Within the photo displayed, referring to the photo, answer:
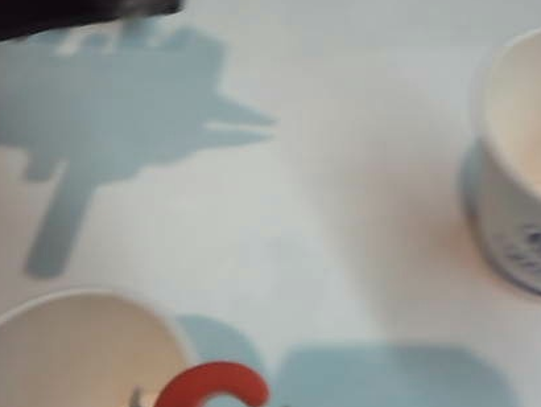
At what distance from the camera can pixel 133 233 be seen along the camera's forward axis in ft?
0.89

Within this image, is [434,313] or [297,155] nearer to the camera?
[434,313]

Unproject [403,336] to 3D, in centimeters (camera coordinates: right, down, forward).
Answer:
(5.1, 5.1, 23.1)

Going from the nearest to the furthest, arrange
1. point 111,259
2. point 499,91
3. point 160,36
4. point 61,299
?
point 61,299
point 499,91
point 111,259
point 160,36

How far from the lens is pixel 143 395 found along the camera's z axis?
223 mm

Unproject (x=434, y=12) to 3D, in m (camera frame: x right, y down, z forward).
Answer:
(0.086, -0.100, 0.313)

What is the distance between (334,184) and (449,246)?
0.185ft

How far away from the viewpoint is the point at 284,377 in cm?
23.0

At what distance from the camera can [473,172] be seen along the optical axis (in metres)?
0.26

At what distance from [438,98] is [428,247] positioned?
79mm

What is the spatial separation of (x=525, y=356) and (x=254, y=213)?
0.400 feet

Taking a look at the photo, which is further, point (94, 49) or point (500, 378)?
point (94, 49)

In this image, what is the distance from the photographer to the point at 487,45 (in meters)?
0.30

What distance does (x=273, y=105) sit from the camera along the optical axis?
29.7cm

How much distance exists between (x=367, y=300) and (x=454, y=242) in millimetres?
44

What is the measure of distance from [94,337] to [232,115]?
0.481ft

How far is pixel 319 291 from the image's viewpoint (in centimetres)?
24.5

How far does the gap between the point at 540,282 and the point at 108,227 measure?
18.0 cm

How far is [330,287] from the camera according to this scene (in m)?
0.24

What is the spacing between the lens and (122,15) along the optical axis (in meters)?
0.17

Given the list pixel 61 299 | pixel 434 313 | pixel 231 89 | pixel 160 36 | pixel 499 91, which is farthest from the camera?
pixel 160 36

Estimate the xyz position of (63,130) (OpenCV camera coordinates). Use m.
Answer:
(-0.106, -0.038, 0.307)

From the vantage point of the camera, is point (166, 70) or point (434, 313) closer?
point (434, 313)
